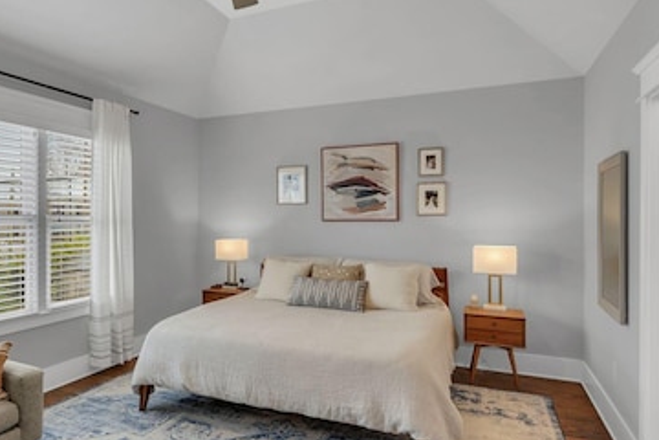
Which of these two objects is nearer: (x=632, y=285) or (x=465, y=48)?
(x=632, y=285)

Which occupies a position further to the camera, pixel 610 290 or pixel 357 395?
pixel 610 290

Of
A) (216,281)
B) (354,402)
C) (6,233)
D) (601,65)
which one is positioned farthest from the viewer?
(216,281)

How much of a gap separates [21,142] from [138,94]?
4.71 feet

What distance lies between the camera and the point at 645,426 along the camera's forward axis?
2.76 meters

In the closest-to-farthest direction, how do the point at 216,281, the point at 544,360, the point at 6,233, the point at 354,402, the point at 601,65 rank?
the point at 354,402 → the point at 6,233 → the point at 601,65 → the point at 544,360 → the point at 216,281

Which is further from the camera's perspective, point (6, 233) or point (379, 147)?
point (379, 147)

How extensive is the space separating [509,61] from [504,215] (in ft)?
4.40

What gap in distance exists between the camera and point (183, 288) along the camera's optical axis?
531 centimetres

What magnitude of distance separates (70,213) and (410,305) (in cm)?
302

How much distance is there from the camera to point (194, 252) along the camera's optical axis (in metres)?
5.55

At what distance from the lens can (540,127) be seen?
4621 millimetres

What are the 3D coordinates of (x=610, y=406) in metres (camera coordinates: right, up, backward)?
(1.75, -1.21, -3.48)

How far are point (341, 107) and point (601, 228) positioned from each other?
2.55m

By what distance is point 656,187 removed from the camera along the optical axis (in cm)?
278

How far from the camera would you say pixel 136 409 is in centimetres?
324

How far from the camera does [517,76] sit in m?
4.62

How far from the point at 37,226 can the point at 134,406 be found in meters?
1.64

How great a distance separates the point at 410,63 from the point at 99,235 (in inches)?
129

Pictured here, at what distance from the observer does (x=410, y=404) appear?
2.65m

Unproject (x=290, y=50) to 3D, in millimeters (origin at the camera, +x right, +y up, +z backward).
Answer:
(-422, 1638, -4644)

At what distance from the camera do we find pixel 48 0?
9.94 ft

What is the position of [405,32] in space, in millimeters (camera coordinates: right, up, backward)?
(604, 1625, -4358)
